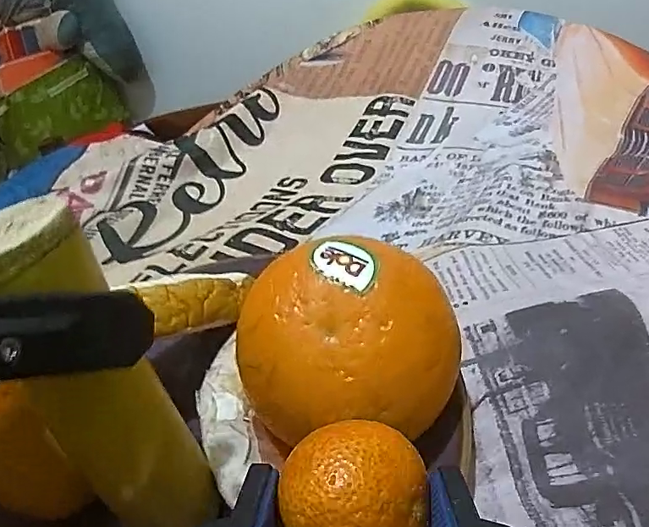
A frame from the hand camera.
1. Say the depth of the surface at 55,167. Tell me briefly.
Its depth is about 38.1 inches.
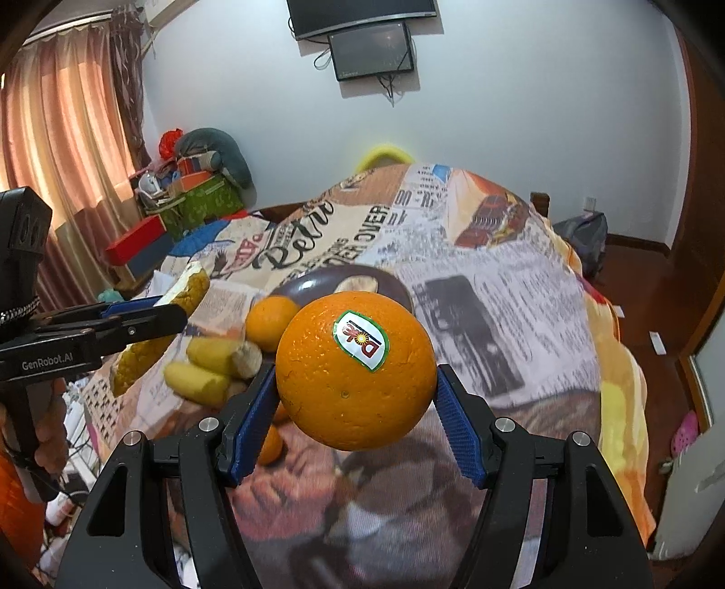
2. Say the depth of the surface at 469,205. Tell me briefly.
Its depth is about 21.0 inches.
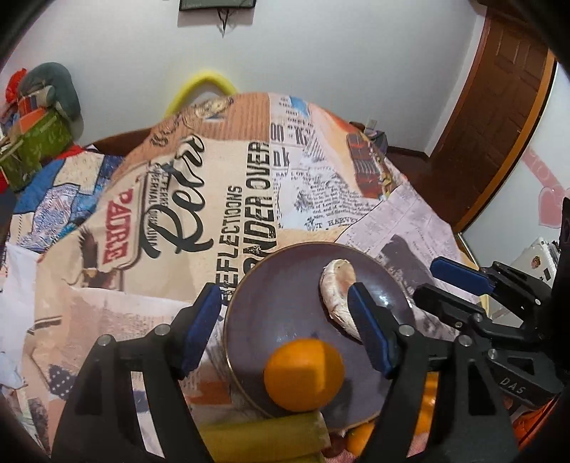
3. Say the depth of the surface at 251,395. Tell me briefly.
Its depth is about 5.4 inches.
